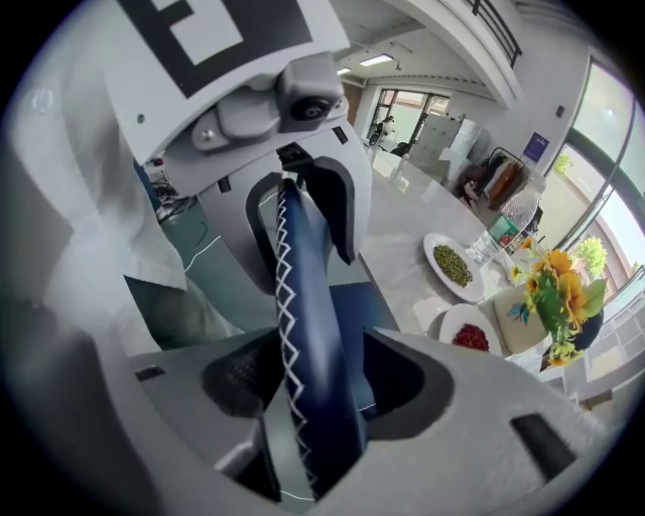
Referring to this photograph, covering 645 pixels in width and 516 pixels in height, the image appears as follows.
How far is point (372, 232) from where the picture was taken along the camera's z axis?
0.814ft

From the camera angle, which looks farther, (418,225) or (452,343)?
(418,225)

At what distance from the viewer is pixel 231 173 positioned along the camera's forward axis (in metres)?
0.082

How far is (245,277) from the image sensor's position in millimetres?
934

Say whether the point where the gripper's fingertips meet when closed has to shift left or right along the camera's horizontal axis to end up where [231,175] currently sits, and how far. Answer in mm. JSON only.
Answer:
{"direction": "left", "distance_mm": 54}

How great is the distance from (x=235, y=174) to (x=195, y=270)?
3.853 ft

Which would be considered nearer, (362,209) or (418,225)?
(362,209)

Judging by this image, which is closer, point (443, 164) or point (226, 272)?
point (226, 272)

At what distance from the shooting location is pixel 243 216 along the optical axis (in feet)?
0.313

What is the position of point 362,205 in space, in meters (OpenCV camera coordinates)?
(0.030, -0.039, 0.118)

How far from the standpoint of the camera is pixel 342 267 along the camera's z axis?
3.663 ft

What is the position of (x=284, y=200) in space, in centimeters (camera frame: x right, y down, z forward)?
(-2.9, -3.8, 10.2)

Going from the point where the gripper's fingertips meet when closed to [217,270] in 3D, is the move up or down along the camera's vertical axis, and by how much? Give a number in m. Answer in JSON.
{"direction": "down", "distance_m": 0.070}

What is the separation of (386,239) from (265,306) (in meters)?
0.846

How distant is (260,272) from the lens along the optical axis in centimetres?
11.0

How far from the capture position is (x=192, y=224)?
1.095 meters

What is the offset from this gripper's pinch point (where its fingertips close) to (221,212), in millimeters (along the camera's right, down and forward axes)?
(-63, -80, -18)

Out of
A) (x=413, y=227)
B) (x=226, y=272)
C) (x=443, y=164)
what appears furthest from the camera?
(x=443, y=164)

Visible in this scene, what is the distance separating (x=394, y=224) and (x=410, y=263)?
0.096 meters

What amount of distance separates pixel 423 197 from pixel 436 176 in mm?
2936

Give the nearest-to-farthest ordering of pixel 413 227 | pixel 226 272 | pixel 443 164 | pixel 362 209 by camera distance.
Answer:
pixel 362 209, pixel 413 227, pixel 226 272, pixel 443 164

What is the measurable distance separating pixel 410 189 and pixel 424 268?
0.348 m

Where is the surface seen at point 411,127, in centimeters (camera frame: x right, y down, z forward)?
(249.1, -363.1, 327.3)

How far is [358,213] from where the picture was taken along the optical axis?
0.120 meters

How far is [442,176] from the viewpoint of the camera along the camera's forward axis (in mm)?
2246

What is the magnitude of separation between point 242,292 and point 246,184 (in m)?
0.961

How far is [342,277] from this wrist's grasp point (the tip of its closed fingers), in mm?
973
